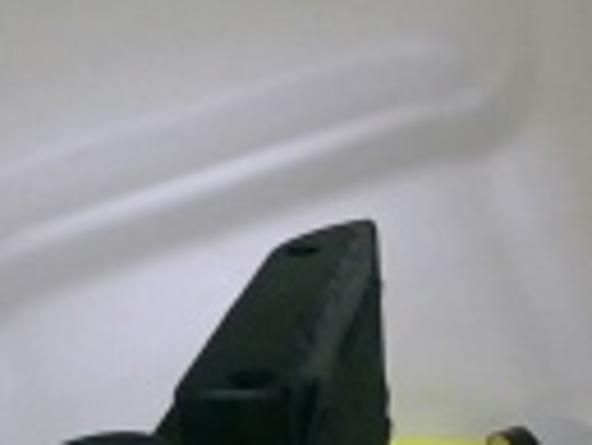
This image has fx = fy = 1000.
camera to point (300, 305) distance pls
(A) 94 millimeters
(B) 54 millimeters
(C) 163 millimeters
A
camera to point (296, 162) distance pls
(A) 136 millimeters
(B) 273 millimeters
B
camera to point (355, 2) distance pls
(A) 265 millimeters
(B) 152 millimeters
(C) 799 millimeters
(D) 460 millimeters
A
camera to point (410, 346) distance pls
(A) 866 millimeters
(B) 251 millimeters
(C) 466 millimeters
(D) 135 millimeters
B
